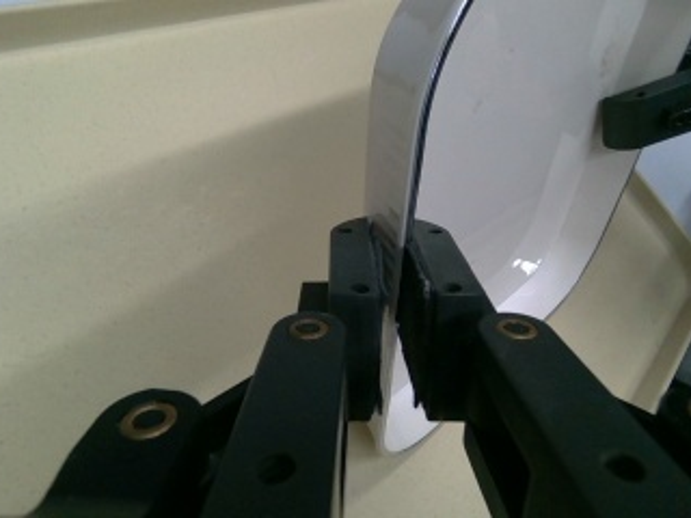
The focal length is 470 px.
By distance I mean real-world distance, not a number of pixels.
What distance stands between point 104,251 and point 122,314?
2.1 cm

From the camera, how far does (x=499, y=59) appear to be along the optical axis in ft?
0.440

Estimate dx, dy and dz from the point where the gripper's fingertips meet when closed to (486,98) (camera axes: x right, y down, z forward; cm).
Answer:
(3.0, -5.0, 2.8)

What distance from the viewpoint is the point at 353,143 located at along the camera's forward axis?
8.40 inches

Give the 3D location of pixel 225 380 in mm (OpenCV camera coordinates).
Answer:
(-38, 38, 148)

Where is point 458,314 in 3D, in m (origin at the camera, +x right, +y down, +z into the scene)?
(0.019, 0.009, 0.080)

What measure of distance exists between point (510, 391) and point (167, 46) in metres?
0.188

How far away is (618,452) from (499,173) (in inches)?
4.98

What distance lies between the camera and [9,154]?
14.6cm

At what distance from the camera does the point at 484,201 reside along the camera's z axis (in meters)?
0.164

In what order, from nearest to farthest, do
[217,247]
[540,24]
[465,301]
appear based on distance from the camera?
1. [465,301]
2. [540,24]
3. [217,247]

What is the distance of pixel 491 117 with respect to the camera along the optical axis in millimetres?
146

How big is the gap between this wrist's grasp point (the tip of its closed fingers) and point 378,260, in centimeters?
1.0

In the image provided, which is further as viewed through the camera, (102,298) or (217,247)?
(217,247)

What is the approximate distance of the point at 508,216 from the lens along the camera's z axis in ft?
0.577

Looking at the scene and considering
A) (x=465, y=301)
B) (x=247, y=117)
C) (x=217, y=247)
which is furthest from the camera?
(x=247, y=117)

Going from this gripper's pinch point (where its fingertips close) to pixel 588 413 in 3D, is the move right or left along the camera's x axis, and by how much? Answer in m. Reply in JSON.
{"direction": "right", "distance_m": 0.017}

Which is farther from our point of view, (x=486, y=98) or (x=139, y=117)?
(x=139, y=117)

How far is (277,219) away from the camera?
0.590 feet

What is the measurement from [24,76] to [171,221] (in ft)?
0.223

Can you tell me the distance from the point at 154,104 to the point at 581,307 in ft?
0.714

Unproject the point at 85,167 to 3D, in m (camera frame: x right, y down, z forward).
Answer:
(-0.085, -0.030, 0.155)

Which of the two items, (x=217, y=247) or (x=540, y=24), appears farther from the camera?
(x=217, y=247)

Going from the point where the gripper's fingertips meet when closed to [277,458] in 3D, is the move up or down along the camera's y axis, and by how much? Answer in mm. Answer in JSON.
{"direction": "down", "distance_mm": 20}

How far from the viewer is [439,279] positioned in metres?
0.085

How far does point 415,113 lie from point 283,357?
0.048 meters

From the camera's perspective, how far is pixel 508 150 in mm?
161
